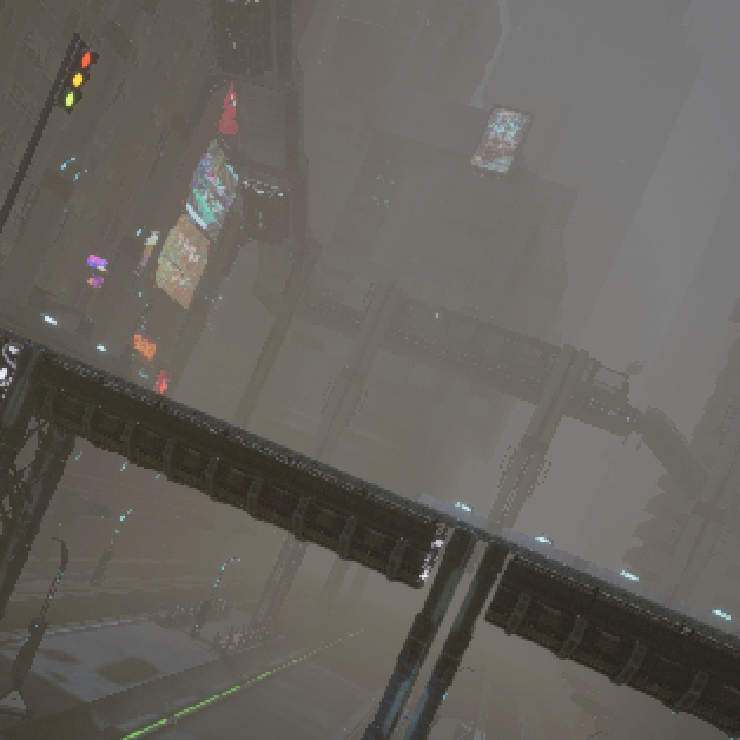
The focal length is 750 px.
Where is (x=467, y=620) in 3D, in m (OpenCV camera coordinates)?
(2.33, 6.14, 17.76)

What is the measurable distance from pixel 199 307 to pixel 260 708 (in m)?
36.6

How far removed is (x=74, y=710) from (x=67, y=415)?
13.2 m

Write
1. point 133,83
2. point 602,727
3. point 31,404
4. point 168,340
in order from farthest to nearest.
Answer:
point 168,340
point 133,83
point 602,727
point 31,404

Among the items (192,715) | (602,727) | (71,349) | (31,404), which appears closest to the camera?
(31,404)

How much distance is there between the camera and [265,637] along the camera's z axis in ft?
164

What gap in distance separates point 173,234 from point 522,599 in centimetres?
5825

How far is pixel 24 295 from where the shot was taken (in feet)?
147

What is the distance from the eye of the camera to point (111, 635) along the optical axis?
36.9 m

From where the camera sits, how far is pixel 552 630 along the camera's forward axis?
17261mm

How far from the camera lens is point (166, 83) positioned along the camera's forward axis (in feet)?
200

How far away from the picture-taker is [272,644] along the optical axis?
2014 inches

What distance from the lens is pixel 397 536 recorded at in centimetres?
1871

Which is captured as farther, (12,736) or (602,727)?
(602,727)

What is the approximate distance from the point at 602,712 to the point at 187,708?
116 feet

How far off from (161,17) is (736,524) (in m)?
59.4

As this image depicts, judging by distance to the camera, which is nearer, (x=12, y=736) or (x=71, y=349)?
(x=12, y=736)

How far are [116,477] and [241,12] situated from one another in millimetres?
30934

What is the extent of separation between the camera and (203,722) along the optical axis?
33.3 m

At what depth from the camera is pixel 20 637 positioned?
30.9m

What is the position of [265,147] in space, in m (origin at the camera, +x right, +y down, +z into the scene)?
(-8.18, -15.92, 59.55)

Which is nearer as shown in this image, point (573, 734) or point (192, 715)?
point (192, 715)

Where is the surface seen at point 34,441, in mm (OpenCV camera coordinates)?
(-19961, 4342, 42822)
